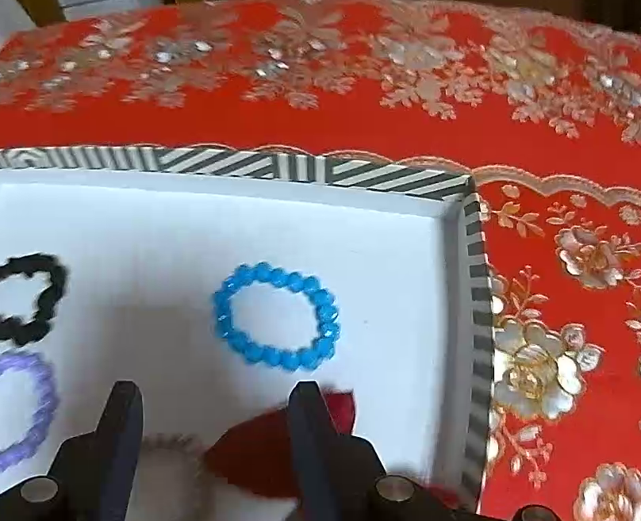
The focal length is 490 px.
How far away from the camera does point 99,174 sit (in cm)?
28.8

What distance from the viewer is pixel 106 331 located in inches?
9.32

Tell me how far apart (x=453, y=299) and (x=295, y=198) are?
106 millimetres

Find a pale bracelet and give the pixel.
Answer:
(179, 503)

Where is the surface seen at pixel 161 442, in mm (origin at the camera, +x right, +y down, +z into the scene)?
(-69, 83, 203)

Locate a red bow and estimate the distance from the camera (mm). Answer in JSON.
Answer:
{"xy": [266, 456], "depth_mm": 189}

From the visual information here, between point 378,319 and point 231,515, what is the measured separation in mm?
116

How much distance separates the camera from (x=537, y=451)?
0.674 feet

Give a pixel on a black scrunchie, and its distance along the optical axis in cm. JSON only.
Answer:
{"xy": [13, 333], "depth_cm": 23.0}

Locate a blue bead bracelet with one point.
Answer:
(227, 321)

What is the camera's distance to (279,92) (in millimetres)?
358

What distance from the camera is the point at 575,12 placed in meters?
0.727

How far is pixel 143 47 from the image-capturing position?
413 mm

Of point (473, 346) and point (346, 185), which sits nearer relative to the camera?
point (473, 346)

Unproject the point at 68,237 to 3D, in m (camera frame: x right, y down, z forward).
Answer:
(-0.154, -0.015, 0.274)

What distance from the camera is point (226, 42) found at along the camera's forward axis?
408 millimetres

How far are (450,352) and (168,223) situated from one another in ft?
0.568

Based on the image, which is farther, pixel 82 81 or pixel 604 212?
pixel 82 81

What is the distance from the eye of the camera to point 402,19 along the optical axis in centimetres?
43.0

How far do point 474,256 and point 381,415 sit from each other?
88 millimetres

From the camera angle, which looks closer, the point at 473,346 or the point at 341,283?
the point at 473,346
